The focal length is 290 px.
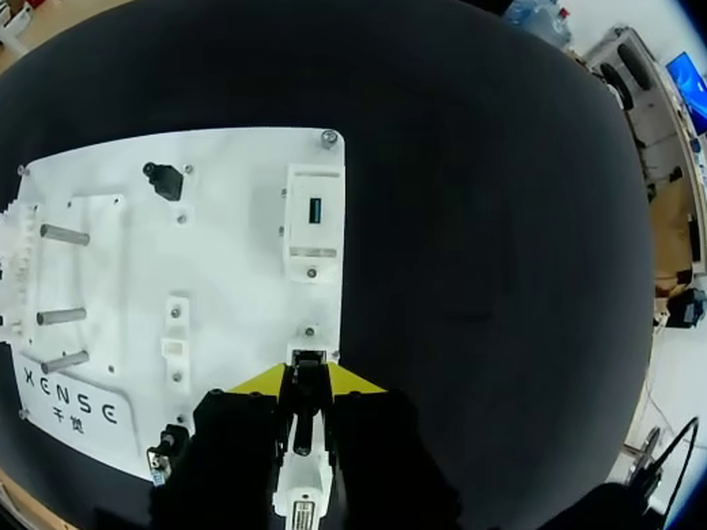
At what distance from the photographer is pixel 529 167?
0.190 meters

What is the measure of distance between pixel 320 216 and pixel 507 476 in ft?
0.862

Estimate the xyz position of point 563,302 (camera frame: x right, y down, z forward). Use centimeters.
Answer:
(17.3, 3.0, 18.8)

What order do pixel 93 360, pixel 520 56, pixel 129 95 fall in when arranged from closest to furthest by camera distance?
pixel 93 360 → pixel 129 95 → pixel 520 56

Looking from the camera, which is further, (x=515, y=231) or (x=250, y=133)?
(x=515, y=231)

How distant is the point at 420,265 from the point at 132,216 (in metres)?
0.181

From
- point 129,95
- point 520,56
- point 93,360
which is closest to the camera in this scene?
point 93,360

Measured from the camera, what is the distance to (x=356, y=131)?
0.169 m

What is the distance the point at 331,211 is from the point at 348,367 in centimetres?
8.8

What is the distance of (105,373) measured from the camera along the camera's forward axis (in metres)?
0.127

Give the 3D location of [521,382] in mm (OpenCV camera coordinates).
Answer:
(129, 87, 177)

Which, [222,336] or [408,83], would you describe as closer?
[222,336]

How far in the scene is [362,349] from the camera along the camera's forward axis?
16.0cm

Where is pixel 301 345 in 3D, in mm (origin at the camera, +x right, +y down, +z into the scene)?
(-27, 43, 147)

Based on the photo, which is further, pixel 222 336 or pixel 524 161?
pixel 524 161

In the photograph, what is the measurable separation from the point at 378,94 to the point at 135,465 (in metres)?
0.322

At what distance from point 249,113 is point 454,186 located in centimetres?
14.2

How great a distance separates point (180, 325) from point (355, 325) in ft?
0.332

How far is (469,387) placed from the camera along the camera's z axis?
0.170m

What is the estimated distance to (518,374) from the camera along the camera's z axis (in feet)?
0.581

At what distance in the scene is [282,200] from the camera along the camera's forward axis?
0.154 m

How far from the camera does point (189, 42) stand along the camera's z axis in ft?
0.508

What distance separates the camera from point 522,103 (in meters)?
0.196
